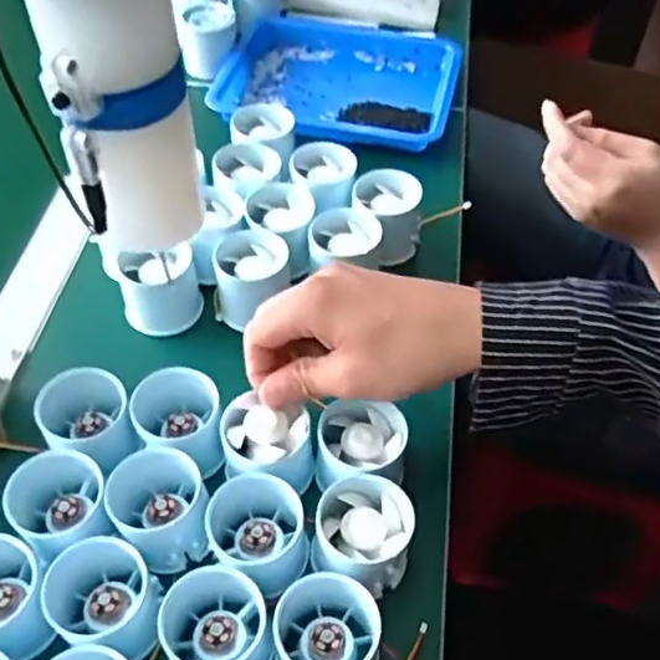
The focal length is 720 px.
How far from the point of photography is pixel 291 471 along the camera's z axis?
43.3 centimetres

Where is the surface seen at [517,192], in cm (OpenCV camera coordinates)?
(20.1, -14.7, 77.4)

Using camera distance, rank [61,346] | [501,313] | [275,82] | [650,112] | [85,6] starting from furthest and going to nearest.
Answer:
[650,112], [275,82], [61,346], [501,313], [85,6]

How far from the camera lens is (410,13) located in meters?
0.80

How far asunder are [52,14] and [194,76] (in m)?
0.49

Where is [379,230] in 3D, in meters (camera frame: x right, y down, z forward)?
(0.036, -0.071, 0.521)

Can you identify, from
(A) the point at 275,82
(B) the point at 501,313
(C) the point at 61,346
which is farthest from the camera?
(A) the point at 275,82

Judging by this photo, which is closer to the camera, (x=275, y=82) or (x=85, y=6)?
(x=85, y=6)

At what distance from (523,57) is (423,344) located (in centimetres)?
118.1

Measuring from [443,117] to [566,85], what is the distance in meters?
0.84

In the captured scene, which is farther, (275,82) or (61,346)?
(275,82)

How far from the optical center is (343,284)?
1.236 feet

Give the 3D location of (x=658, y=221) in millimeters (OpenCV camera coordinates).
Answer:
(218, -71, 480)

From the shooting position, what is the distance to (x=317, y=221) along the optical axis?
1.745ft

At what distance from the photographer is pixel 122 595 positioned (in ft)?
1.22

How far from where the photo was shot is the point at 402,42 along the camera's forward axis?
75.3 centimetres

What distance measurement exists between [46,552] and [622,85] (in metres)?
1.33

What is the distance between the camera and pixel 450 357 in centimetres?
36.2

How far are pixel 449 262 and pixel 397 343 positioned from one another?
0.24 metres

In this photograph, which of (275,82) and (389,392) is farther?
(275,82)

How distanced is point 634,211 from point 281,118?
297 mm

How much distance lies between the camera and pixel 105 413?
45.0 cm

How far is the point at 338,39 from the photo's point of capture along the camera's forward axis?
2.538 feet
